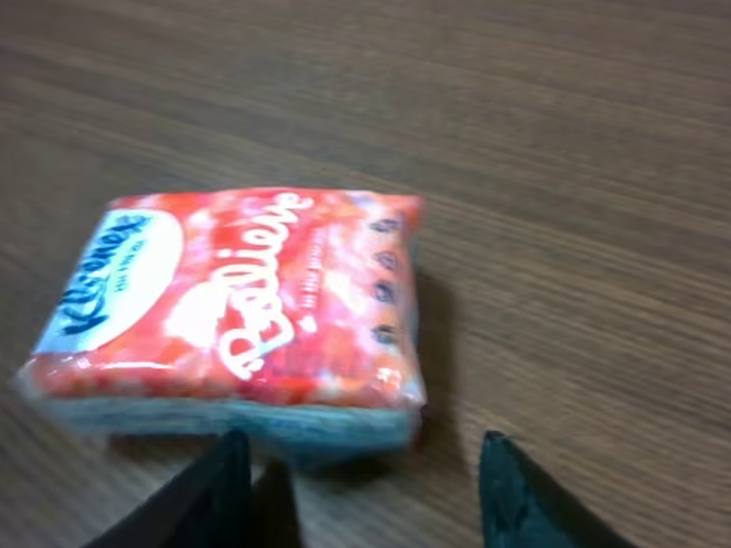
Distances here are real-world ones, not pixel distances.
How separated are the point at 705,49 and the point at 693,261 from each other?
11.3 centimetres

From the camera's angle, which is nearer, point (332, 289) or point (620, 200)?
point (332, 289)

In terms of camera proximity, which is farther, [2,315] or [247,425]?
[2,315]

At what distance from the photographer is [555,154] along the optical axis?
15.9cm

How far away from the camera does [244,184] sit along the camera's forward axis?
159 mm

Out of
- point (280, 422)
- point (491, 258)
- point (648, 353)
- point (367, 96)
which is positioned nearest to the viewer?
point (280, 422)

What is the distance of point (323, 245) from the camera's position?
0.309ft

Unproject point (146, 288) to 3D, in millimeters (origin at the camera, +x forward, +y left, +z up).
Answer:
(91, 40, -3)

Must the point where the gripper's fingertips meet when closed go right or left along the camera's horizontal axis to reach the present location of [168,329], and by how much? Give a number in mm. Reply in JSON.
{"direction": "left", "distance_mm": 34}

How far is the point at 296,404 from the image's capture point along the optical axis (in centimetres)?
8.0

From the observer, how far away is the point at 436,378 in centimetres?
11.4

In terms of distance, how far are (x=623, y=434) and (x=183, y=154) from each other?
0.508 feet

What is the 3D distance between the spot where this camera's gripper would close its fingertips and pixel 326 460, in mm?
11

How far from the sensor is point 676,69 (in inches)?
7.22

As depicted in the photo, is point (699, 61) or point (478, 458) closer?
point (478, 458)

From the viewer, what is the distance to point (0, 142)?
0.596 ft

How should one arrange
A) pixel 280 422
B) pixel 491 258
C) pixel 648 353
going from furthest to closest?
pixel 491 258, pixel 648 353, pixel 280 422

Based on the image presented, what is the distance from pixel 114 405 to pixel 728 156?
182 millimetres

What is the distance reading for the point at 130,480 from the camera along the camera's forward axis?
0.342 ft

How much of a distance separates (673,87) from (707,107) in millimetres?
14

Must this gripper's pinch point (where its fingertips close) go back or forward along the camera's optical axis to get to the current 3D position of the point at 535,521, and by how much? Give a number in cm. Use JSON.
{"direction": "back", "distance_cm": 3.1}

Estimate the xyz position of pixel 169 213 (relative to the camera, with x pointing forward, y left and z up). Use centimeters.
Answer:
(10.3, 4.1, 1.3)

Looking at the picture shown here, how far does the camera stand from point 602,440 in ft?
0.339

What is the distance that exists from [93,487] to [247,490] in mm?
37

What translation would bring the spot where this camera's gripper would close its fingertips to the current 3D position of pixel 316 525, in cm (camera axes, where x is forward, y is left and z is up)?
(0.2, 0.9, -1.5)

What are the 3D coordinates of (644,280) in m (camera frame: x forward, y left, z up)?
(0.127, -0.072, -0.002)

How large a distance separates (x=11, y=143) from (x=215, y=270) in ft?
0.475
